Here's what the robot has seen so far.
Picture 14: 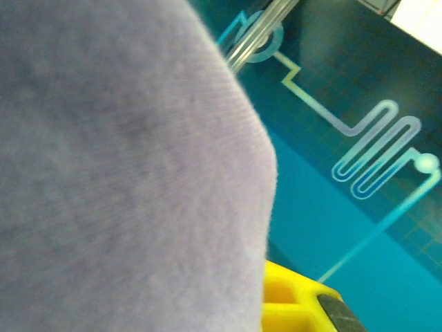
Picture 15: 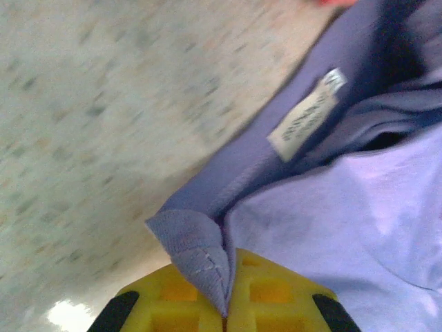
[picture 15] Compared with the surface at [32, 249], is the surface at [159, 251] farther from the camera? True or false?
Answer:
True.
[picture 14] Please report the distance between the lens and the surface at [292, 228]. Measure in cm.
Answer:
Approximately 60.7 cm.
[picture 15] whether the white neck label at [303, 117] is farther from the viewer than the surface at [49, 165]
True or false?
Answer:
True.
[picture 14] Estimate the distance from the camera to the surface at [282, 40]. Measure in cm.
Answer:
Approximately 63.3 cm.
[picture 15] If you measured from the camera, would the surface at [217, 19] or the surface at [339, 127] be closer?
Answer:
The surface at [217, 19].
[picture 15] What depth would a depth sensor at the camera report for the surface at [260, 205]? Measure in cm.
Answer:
Approximately 11.3 cm.
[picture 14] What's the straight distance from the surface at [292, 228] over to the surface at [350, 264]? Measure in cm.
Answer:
Approximately 13.8 cm.
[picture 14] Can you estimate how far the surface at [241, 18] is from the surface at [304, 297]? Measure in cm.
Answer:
Approximately 64.0 cm.
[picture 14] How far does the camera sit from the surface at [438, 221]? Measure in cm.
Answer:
Approximately 51.2 cm.
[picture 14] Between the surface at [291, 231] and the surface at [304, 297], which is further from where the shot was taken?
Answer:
The surface at [291, 231].
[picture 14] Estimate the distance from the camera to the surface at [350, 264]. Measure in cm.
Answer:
Approximately 56.0 cm.
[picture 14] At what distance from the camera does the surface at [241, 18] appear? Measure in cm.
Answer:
Approximately 59.2 cm.
